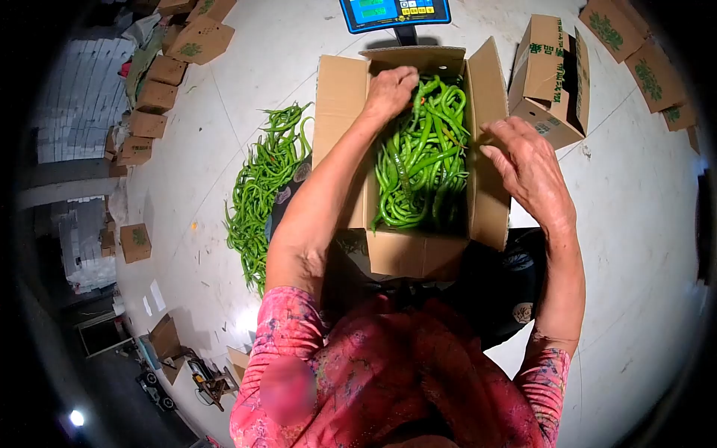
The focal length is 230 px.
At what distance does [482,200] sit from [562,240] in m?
0.172

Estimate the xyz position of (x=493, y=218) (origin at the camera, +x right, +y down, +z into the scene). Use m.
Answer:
(0.189, -0.011, 0.301)

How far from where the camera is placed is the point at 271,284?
10.31 inches

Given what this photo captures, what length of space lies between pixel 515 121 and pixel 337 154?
0.756 ft

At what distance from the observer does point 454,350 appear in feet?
0.919

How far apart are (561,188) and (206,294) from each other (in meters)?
1.607

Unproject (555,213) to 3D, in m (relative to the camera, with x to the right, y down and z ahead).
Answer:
(0.188, -0.012, 0.169)

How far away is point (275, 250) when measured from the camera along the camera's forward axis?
0.918 feet

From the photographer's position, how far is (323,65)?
1.195 feet

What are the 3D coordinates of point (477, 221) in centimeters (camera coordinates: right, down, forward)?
(18.5, -0.8, 35.0)

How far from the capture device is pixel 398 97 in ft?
0.970

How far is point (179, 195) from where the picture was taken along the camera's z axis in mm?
1143

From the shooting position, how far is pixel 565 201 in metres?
0.166

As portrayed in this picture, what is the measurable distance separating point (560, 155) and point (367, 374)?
83.5 cm

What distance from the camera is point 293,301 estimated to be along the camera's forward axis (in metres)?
0.239

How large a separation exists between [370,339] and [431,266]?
184 mm

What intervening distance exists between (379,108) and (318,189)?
0.142 m

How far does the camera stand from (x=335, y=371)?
231mm

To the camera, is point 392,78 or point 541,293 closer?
point 541,293
